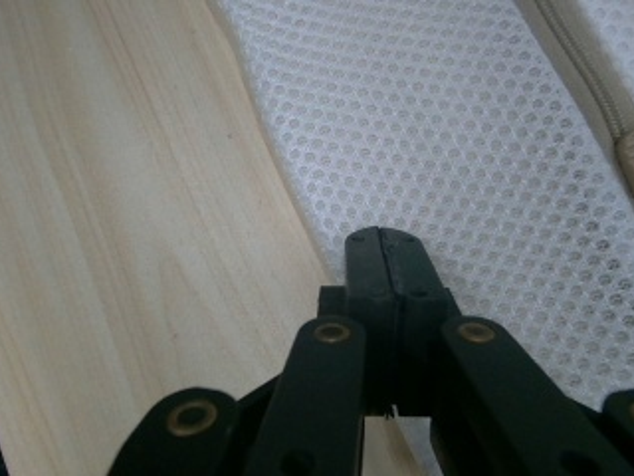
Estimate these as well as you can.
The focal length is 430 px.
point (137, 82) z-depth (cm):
13
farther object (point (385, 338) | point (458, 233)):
point (458, 233)
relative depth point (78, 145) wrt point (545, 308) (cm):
3
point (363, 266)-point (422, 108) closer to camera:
point (363, 266)
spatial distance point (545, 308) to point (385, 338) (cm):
6
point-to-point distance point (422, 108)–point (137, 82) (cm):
8
